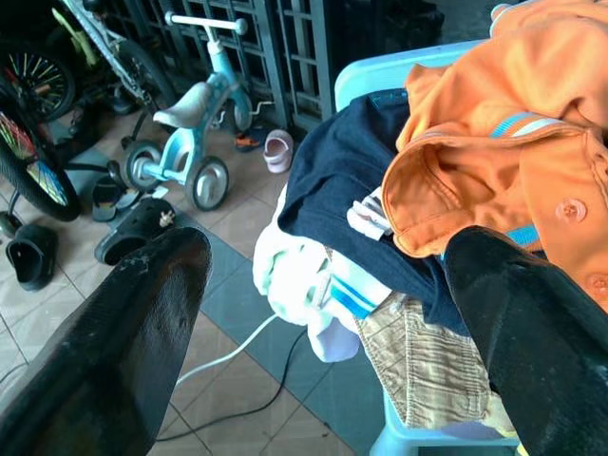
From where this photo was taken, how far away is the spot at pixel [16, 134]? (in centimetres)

111.6 cm

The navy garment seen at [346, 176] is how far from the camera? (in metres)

0.276 m

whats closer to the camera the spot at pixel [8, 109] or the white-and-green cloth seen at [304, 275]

The white-and-green cloth seen at [304, 275]

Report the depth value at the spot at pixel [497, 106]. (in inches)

8.6 in

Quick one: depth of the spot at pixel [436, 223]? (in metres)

0.222 m

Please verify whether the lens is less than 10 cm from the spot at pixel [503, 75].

No

